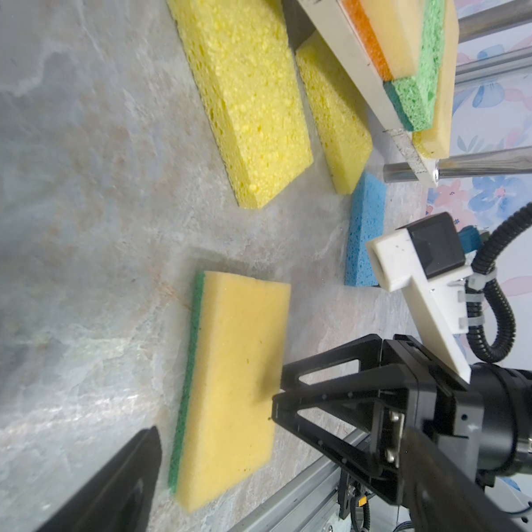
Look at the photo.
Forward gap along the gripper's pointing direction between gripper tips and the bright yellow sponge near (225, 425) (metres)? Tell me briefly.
0.050 m from the fingertips.
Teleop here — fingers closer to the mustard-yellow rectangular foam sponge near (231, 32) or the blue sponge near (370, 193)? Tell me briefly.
The mustard-yellow rectangular foam sponge is the nearer one.
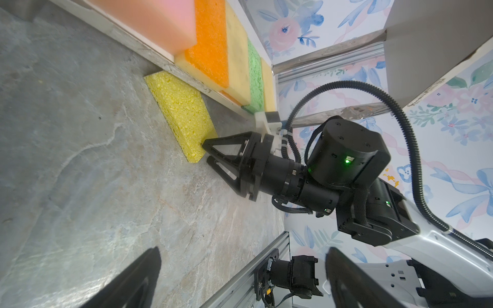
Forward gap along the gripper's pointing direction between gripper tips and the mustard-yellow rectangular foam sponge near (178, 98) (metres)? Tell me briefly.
0.181 m from the fingertips.
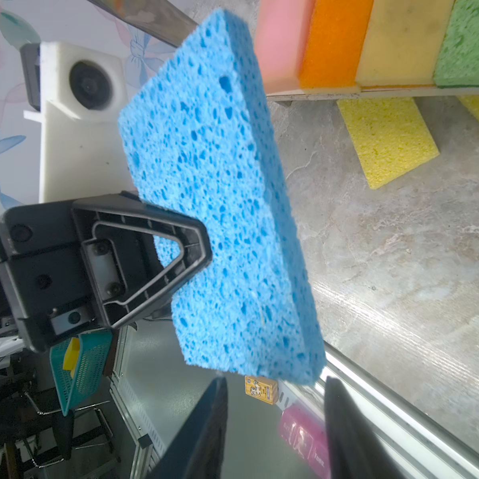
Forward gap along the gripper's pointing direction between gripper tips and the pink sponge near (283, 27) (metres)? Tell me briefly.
0.310 m from the fingertips.
